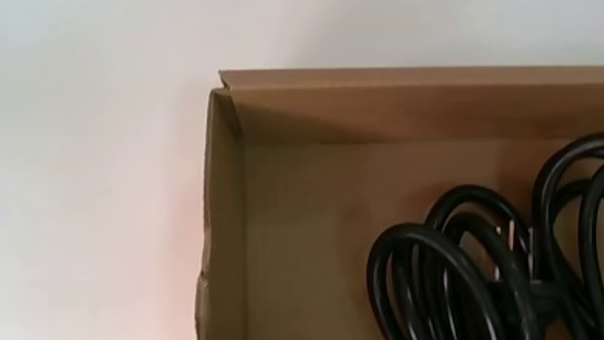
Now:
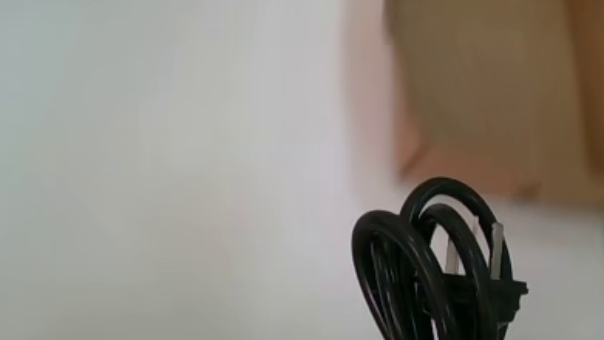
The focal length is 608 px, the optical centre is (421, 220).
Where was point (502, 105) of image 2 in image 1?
out of view
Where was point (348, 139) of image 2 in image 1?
out of view
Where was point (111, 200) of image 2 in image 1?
out of view
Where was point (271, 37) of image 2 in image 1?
out of view
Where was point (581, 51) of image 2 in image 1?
out of view
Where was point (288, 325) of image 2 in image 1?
out of view
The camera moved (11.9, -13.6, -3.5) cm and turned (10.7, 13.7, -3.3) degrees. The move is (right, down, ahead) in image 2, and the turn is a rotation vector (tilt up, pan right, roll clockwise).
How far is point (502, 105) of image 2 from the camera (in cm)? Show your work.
Same point in image 1: out of view, so can't triangulate
Depth by eye ~ 47.2 cm
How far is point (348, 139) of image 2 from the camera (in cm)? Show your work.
Same point in image 1: out of view, so can't triangulate
Depth by eye ~ 40.7 cm
